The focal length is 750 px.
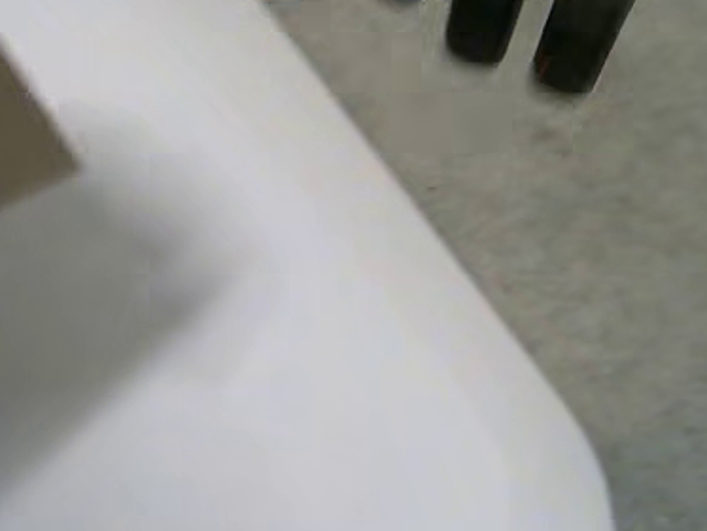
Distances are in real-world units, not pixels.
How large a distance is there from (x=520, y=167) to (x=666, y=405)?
218 millimetres

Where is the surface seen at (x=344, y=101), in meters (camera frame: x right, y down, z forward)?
(-0.007, -0.125, 0.567)

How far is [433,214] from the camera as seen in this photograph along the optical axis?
58.6 cm

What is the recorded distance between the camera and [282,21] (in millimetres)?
554

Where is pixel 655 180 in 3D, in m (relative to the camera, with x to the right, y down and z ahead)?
(0.209, -0.060, 0.546)

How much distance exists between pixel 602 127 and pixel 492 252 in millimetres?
120

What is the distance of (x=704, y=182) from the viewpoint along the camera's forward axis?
540 millimetres

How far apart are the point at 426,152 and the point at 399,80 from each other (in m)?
0.06

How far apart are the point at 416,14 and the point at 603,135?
157mm

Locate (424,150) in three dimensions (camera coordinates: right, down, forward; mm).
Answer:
(52, -87, 571)

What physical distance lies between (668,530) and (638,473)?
57mm

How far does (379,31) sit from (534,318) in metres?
0.25

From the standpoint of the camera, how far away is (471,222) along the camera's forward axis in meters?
0.58

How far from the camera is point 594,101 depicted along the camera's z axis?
1.756ft

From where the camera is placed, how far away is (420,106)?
0.56 m

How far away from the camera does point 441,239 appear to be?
1.944 feet

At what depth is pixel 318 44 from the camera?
556 millimetres

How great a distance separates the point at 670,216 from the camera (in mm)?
553
